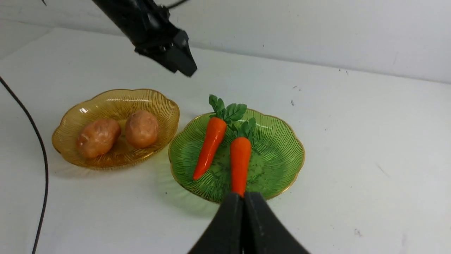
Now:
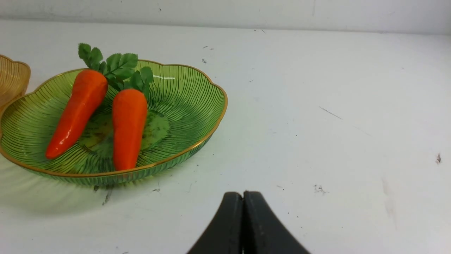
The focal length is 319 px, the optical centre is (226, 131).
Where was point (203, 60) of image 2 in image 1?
[292, 102]
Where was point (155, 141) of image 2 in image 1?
[254, 175]
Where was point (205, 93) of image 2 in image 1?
[289, 142]
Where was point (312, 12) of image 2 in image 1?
[394, 59]
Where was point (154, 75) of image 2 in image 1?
[256, 123]
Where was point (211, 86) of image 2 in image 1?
[294, 138]
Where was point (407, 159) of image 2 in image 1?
[429, 218]
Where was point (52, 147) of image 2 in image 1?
[196, 172]
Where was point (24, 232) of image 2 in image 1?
[183, 223]
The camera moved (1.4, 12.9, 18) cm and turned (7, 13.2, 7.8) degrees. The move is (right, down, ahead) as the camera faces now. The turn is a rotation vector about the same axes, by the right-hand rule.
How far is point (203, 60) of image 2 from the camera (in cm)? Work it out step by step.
Match in image 1: (292, 102)
Lens distortion: small
Without the rotation = (292, 102) rotated by (-7, -13.2, -7.8) degrees = (216, 138)
Shift in y = 138 - 60 = 78 px
Pixels from centre = 138 - 131 = 7 px
Depth = (focal length × move down - pixels from centre × move ahead) / shift = (319 × 12.9 - 7 × 18) / 78 = (4115.1 - 126) / 78 = 3989.1 / 78 = 51.1 cm
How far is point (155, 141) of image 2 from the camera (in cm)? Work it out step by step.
Match in image 1: (254, 175)
Lens distortion: small
Without the rotation = (254, 175) rotated by (-7, -13.2, -7.8) degrees = (189, 217)
Shift in y = 217 - 141 = 76 px
Pixels from centre = 217 - 131 = 86 px
Depth = (focal length × move down - pixels from centre × move ahead) / shift = (319 × 12.9 - 86 × 18) / 76 = (4115.1 - 1548) / 76 = 2567.1 / 76 = 33.8 cm
